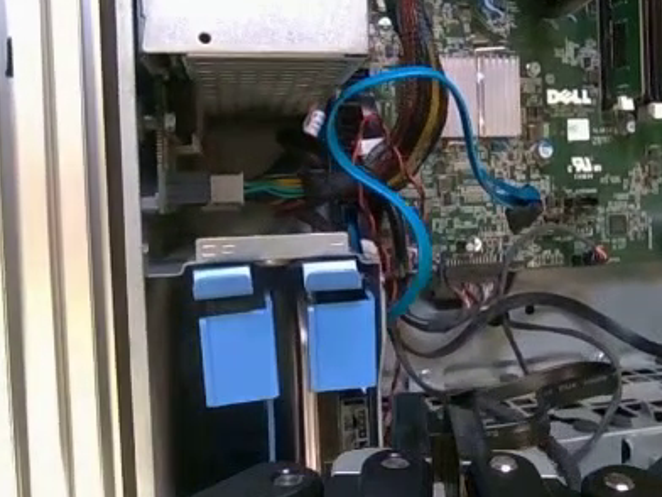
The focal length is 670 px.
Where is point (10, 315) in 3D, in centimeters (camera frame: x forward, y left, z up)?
(33.4, 15.4, -3.2)

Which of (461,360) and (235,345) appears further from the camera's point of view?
(461,360)

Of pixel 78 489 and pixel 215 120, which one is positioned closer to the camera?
pixel 215 120

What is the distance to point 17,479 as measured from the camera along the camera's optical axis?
0.340 metres

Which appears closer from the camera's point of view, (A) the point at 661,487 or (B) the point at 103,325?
(A) the point at 661,487

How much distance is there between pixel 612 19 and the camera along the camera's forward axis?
339mm

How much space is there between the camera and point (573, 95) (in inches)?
13.77

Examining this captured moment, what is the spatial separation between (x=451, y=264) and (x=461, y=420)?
8.27 inches

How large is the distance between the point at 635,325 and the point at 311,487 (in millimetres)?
328

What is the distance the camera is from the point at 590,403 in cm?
31.0

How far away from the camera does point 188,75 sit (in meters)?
0.209

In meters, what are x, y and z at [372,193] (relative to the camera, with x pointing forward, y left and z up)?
(0.256, -0.016, 0.021)

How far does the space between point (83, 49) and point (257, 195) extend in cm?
14.0

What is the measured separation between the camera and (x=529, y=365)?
0.367 m

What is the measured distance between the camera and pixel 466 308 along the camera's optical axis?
0.340 meters

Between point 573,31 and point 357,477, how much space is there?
31.0 centimetres

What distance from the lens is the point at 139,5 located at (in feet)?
0.578

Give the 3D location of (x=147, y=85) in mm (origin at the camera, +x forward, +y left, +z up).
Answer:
(195, 53, 47)

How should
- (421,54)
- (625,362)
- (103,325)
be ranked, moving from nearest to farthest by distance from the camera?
(421,54)
(103,325)
(625,362)

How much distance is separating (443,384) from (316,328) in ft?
0.586

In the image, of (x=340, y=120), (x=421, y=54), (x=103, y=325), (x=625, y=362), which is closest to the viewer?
(x=421, y=54)

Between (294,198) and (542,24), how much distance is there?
6.83 inches

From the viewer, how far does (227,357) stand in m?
0.195
